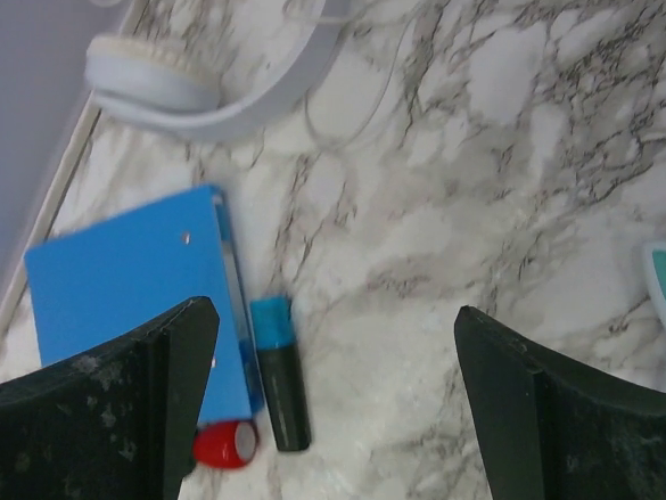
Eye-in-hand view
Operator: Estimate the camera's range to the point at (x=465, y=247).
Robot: 26.3 centimetres or so.
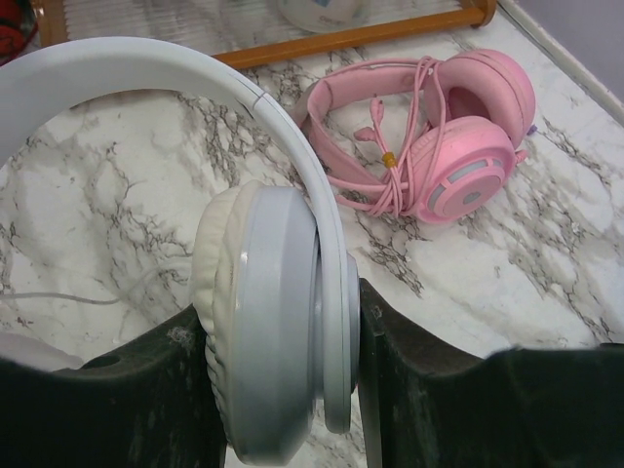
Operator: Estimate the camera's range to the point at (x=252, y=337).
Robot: 9.0 centimetres or so.
